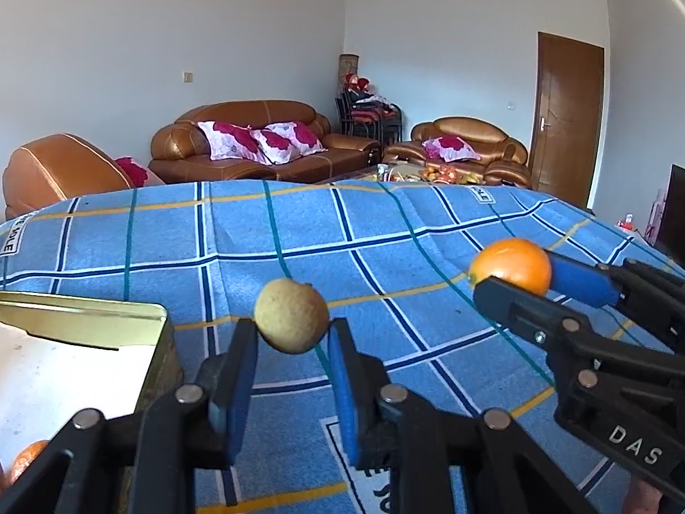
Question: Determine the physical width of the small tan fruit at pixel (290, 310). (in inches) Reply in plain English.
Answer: The small tan fruit at pixel (290, 310) is roughly 1.0 in across.

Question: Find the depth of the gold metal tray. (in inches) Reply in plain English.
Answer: The range from the camera to the gold metal tray is 8.2 in.

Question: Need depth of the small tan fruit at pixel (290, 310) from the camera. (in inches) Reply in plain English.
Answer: The small tan fruit at pixel (290, 310) appears at a camera distance of 4.4 in.

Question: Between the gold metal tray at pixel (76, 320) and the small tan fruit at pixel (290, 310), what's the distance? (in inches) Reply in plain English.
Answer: Measured point to point, the gold metal tray at pixel (76, 320) and the small tan fruit at pixel (290, 310) are 7.3 in apart.

